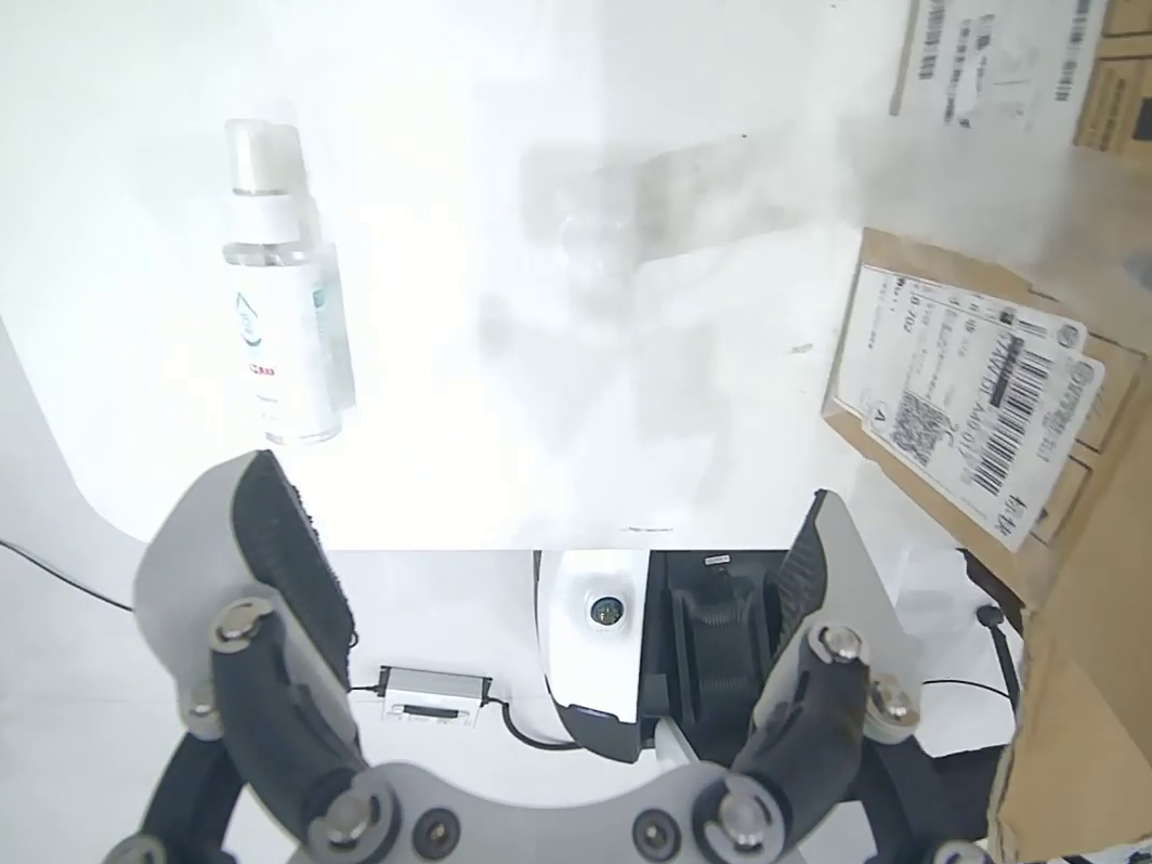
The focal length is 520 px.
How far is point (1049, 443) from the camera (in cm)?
16.8
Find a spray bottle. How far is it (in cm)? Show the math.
Location: (277, 292)
Edge pixels: (245, 119), (308, 443)
Size in the image = sqrt((308 - 245)^2 + (443 - 119)^2) = 330 px
Physical size: about 14.3 cm
Depth = focal length * physical size / size in the image = 520 * 14.3 / 330 = 22.5 cm
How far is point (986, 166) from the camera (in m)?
0.182
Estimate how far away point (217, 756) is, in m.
0.078
